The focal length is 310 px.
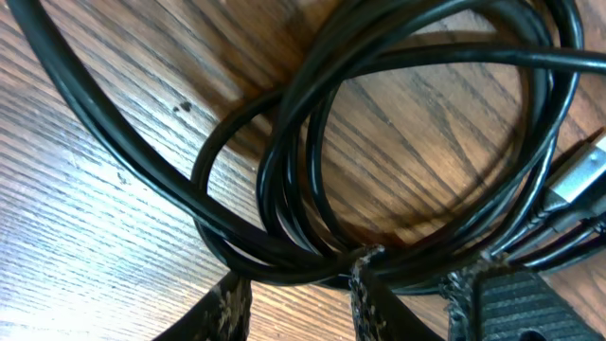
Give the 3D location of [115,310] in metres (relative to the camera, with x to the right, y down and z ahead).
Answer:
(-0.079, 0.058, 0.127)

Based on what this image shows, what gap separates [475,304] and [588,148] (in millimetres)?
77

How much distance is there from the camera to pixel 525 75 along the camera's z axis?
9.4 centimetres

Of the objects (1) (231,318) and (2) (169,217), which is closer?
(1) (231,318)

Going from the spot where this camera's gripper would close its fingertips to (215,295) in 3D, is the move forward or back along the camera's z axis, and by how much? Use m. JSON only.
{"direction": "back", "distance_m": 0.025}

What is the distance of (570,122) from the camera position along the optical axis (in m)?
0.10

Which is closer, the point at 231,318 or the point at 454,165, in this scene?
the point at 231,318

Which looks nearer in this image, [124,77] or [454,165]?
[124,77]

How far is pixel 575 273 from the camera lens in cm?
15.5

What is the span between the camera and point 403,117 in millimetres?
97

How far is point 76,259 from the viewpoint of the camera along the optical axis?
4.36 inches

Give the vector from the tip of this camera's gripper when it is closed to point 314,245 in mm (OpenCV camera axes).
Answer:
(5, -7, 15)

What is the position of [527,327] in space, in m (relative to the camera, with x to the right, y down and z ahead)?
(0.056, 0.039, 0.077)

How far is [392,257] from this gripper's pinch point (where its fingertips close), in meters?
0.04

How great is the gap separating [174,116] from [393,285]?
0.319 ft

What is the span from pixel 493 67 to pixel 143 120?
0.10 metres

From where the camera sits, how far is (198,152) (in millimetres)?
94

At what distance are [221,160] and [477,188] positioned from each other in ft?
0.31

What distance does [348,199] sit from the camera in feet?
0.36

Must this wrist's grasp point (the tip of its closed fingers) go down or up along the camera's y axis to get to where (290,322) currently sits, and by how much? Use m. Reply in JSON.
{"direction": "down", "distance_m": 0.039}

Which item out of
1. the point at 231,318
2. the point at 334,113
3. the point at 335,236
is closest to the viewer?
the point at 231,318

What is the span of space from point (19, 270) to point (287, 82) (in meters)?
0.12

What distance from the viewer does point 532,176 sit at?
111 mm

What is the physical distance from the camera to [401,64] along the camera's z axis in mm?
83

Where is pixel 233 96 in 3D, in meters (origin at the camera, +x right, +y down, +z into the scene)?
(-0.020, -0.021, 0.087)

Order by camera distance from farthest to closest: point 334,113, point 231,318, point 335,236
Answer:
point 335,236, point 334,113, point 231,318
